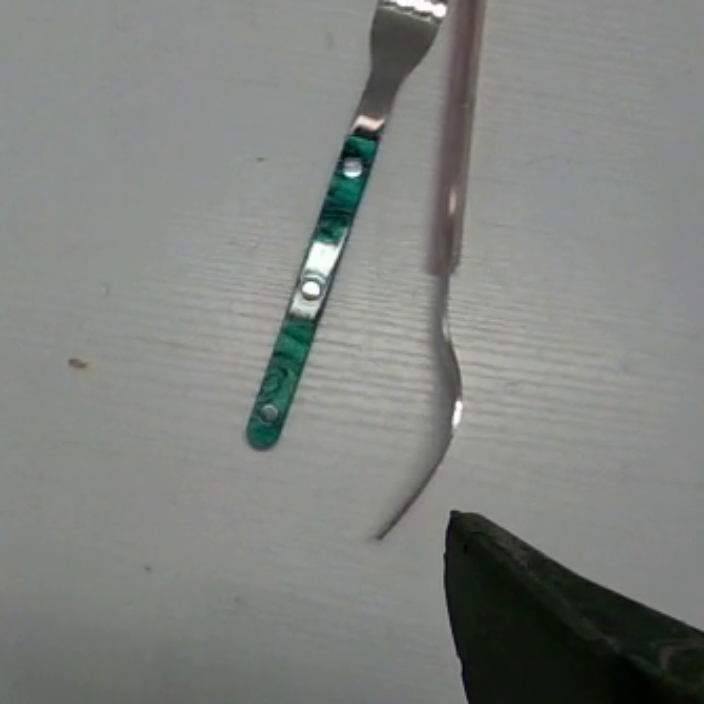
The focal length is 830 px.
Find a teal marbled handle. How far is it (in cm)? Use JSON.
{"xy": [349, 179], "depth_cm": 29.2}
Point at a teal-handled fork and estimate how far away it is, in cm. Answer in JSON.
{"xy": [410, 7], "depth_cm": 30.4}
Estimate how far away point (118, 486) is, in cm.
30.0
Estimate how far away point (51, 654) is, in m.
0.298
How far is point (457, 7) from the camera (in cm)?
30.3
